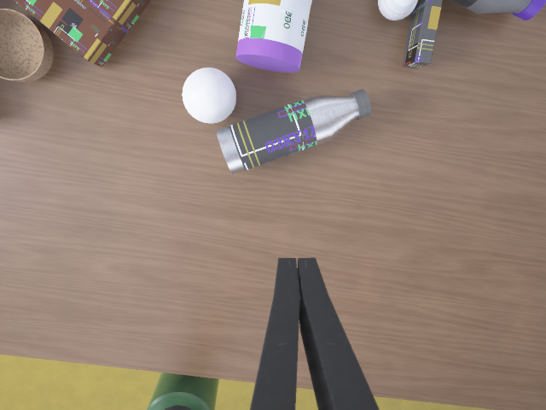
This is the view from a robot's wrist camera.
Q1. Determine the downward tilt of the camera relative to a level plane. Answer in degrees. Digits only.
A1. 78

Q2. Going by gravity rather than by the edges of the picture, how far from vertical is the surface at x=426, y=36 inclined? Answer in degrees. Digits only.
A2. 90

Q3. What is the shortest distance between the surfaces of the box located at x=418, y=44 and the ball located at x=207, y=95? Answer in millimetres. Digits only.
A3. 194

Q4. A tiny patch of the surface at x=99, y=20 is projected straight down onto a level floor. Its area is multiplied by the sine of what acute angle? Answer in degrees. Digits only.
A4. 90

